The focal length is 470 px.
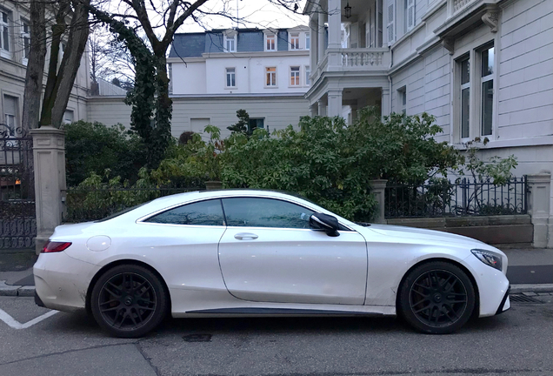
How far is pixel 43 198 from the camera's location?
852cm

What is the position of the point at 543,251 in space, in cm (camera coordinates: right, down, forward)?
(490, 116, 867)

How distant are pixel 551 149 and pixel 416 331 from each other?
6049mm

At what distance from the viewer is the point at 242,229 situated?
4758 mm

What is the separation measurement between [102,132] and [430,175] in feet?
34.4

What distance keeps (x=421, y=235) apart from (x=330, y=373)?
181cm

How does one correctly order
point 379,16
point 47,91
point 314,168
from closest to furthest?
point 314,168 → point 47,91 → point 379,16

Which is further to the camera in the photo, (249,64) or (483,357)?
(249,64)

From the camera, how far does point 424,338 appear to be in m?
4.64

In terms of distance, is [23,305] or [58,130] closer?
[23,305]

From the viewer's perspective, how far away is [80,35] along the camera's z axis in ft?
42.8

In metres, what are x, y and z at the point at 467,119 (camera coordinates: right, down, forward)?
(5.15, -1.84, 12.71)

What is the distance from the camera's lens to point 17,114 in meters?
23.2

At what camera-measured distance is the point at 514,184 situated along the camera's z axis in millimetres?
9062

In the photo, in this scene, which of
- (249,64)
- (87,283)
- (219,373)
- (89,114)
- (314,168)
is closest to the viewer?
(219,373)

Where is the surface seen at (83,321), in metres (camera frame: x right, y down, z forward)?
(-2.18, 1.50, 5.30)

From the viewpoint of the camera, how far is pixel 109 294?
15.3 ft

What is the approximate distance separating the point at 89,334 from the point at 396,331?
10.4ft

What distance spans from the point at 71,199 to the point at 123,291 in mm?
4939

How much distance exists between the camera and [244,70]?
4291cm

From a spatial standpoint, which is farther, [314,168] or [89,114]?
[89,114]

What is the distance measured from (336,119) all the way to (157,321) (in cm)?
559

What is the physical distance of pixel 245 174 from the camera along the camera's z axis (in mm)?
8508
